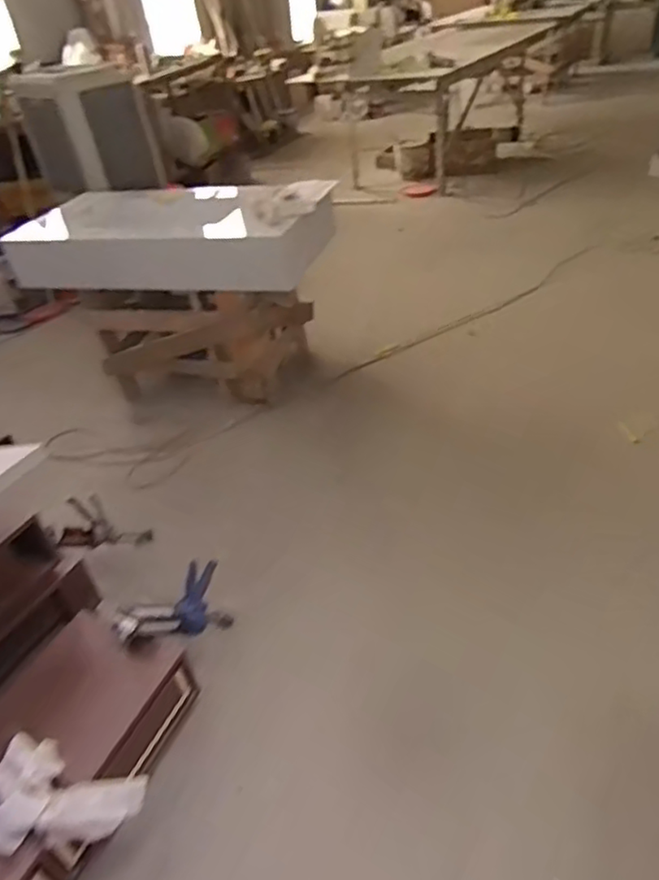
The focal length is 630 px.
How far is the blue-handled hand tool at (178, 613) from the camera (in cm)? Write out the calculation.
Edges: (121, 640), (230, 614)
Physical span across the line of sight ≈ 28.3 cm
Span in pixels = √((230 − 121)² + (640 − 614)²) = 112 px
Depth = focal length × physical span / span in pixels = 630 × 28.3 / 112 = 159.2 cm
